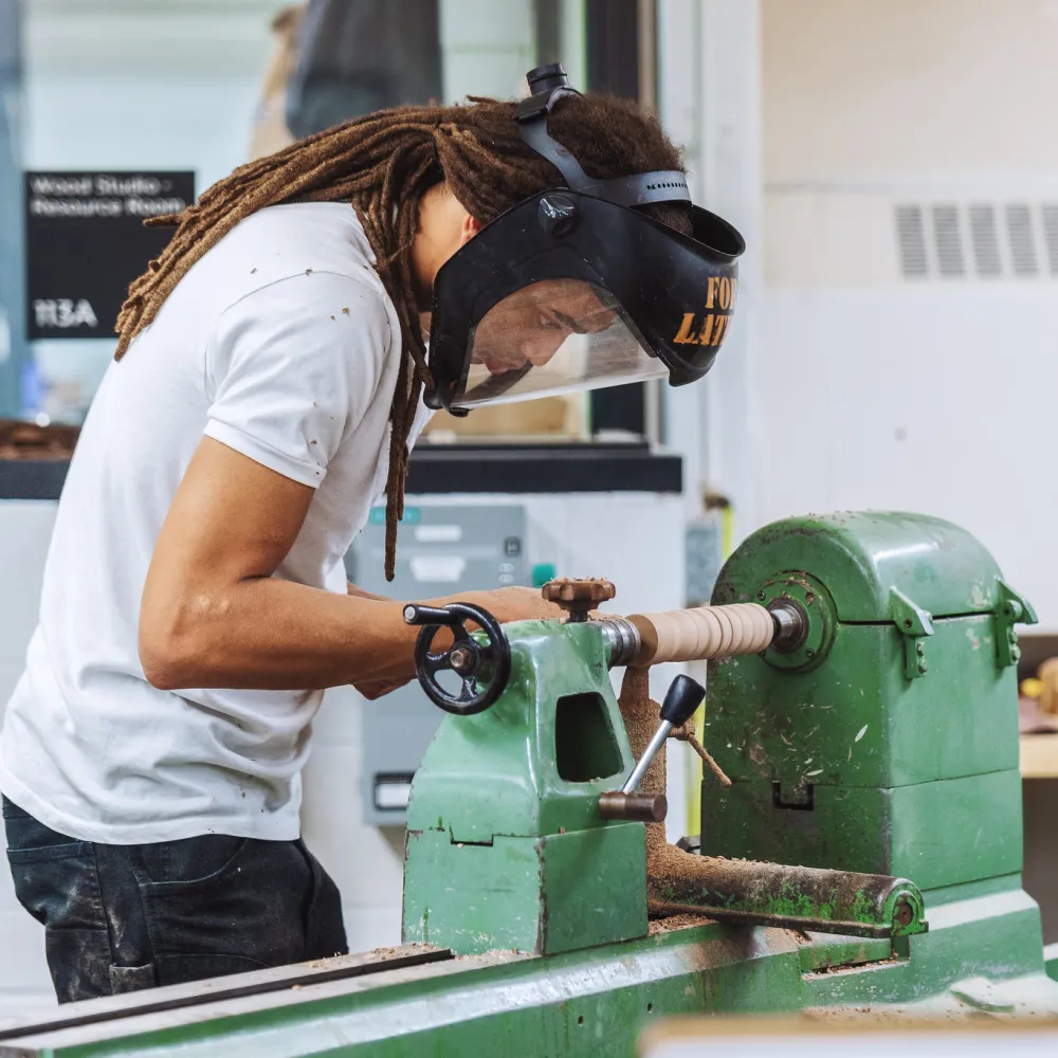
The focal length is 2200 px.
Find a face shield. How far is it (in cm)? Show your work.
Location: (581, 290)
Edges: (429, 350), (736, 233)
Size in the image = √((736 - 429)² + (350 - 233)²) = 329 px
Physical size ≈ 28.6 cm
Depth = focal length · physical size / size in the image = 2200 · 28.6 / 329 = 191.2 cm
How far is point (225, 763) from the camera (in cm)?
192.9
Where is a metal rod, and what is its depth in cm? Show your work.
Location: (648, 756)
Edges: (625, 792), (668, 722)
Size in the image = √((668 - 625)² + (792 - 722)²) = 82 px
Physical size ≈ 6.5 cm
Depth = focal length · physical size / size in the image = 2200 · 6.5 / 82 = 174.4 cm
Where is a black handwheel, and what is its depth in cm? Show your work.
Location: (460, 656)
Edges: (433, 606), (488, 707)
Size in the image = √((488 - 433)² + (707 - 606)²) = 115 px
Physical size ≈ 8.8 cm
Depth = focal length · physical size / size in the image = 2200 · 8.8 / 115 = 168.3 cm
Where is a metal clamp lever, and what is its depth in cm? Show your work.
Location: (670, 719)
Edges: (623, 818), (692, 679)
Size in the image = √((692 - 623)² + (818 - 679)²) = 155 px
Physical size ≈ 12.1 cm
Depth = focal length · physical size / size in the image = 2200 · 12.1 / 155 = 171.7 cm
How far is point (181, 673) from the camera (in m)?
1.769
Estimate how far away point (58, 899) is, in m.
1.943
